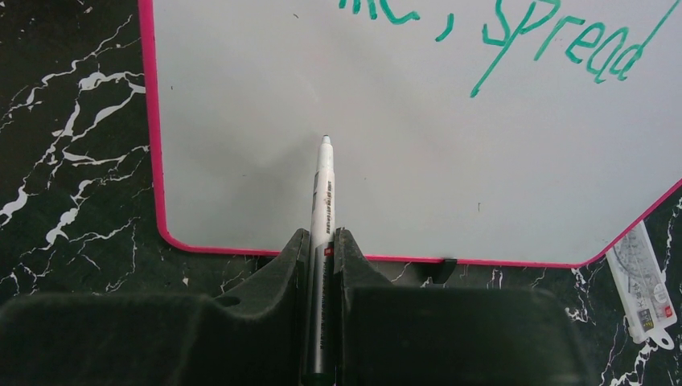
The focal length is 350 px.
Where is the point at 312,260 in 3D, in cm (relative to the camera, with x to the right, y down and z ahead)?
(-1.1, 2.3, 12.8)

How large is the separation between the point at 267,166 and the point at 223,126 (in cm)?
3.7

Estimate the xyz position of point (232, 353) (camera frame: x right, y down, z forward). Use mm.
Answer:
(-15, 22, 49)

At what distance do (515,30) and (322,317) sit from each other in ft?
0.595

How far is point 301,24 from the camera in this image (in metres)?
0.170

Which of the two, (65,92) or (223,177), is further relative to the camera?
(65,92)

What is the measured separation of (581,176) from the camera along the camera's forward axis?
27.4 cm

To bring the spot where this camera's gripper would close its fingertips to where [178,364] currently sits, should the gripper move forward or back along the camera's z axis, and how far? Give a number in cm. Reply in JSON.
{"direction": "back", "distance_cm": 11.6}

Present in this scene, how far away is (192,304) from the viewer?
37 mm

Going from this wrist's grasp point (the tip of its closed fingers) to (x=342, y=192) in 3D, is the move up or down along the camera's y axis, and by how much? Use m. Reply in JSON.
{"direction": "up", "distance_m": 0.021}

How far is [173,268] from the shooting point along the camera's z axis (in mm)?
275

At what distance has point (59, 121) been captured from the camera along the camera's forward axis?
26.8cm

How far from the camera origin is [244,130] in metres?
0.203

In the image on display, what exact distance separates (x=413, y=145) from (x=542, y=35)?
0.305 ft

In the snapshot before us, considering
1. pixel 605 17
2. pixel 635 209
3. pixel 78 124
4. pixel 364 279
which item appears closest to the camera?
pixel 364 279

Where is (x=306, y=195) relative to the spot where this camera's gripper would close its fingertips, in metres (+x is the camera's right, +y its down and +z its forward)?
(-0.017, -0.019, 0.093)

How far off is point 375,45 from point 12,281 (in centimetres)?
29.0

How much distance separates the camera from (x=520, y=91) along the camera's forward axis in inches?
8.42

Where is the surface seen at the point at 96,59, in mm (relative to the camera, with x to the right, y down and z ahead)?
(-202, -114, 285)

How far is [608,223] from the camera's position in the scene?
0.322 m

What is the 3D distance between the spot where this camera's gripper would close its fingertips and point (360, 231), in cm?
12.9

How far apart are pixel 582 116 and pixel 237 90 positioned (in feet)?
0.735

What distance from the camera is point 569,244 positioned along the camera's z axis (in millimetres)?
334

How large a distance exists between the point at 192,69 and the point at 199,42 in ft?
0.047

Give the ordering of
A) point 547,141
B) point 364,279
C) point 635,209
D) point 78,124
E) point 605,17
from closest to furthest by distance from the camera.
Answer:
point 364,279
point 605,17
point 547,141
point 78,124
point 635,209

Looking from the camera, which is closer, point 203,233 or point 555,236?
point 203,233

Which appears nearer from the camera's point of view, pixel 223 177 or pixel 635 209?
pixel 223 177
